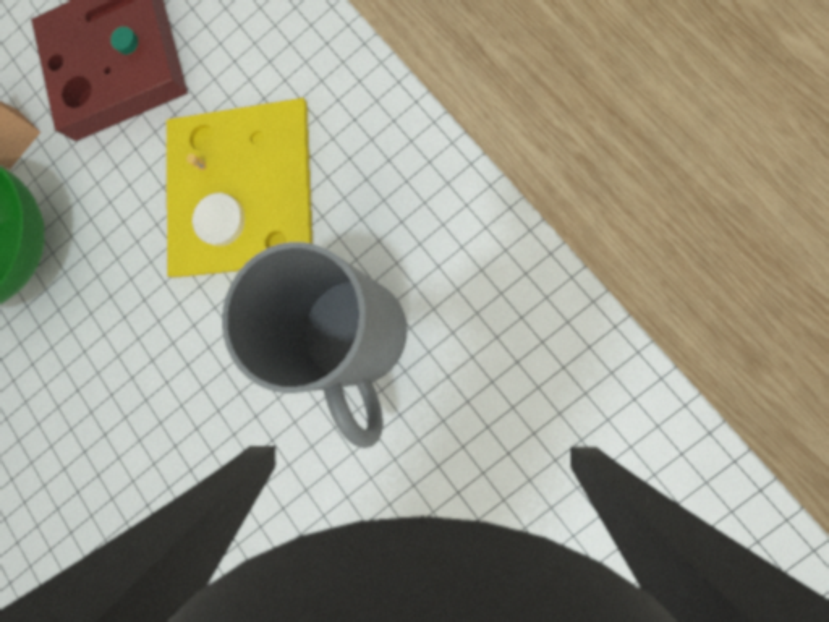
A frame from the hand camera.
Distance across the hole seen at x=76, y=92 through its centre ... 0.026 m
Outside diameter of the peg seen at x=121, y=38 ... 0.018 m
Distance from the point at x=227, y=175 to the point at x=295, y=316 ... 0.124 m
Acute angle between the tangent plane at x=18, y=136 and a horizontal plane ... 53°
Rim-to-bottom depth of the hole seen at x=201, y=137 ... 0.005 m
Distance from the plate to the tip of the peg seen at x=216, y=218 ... 0.007 m
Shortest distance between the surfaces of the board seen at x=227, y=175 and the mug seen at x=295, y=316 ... 0.020 m
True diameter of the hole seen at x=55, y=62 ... 0.014 m
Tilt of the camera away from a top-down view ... 12°
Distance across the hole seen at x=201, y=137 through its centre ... 0.020 m
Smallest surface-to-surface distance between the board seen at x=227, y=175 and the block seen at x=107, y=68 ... 0.018 m
